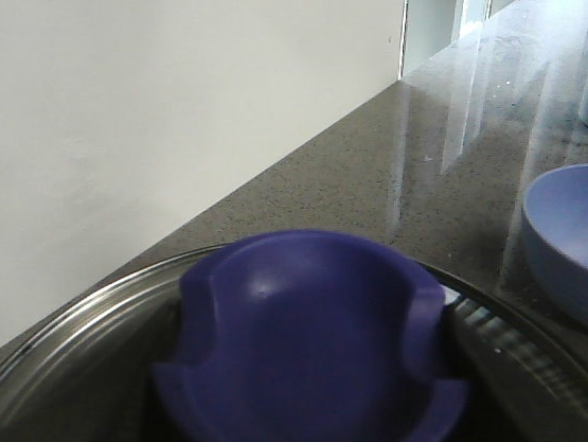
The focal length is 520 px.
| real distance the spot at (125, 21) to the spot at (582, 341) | 36.7 cm |
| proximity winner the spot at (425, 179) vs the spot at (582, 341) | The spot at (582, 341) |
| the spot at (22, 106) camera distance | 31.3 cm |
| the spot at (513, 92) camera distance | 66.2 cm |
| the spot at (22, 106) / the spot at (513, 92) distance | 57.3 cm |
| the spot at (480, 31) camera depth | 87.7 cm |
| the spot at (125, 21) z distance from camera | 35.0 cm |
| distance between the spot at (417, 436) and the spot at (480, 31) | 92.2 cm |
